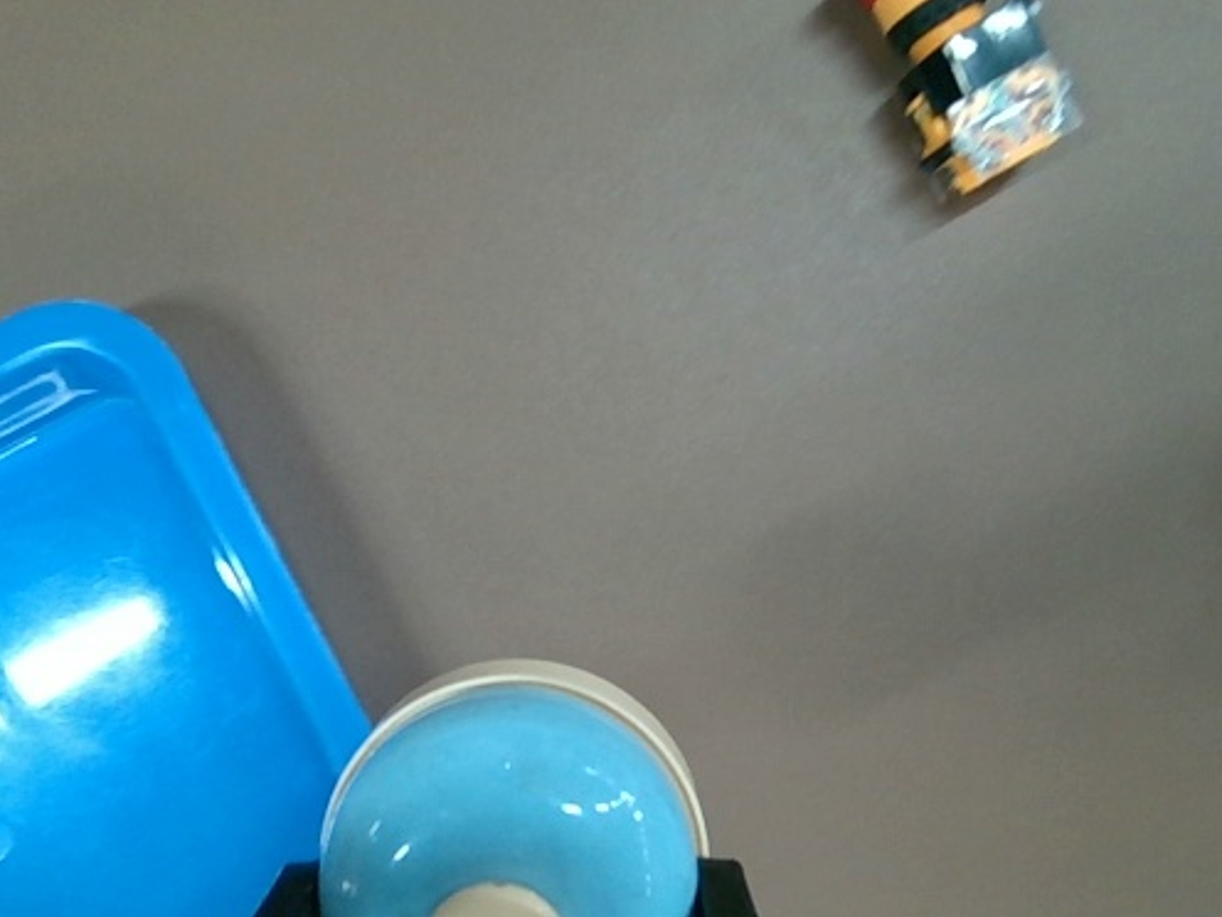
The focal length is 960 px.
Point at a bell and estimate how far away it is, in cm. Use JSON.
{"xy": [508, 873], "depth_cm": 12.8}
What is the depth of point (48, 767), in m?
0.308
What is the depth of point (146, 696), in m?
0.307
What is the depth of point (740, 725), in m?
0.310
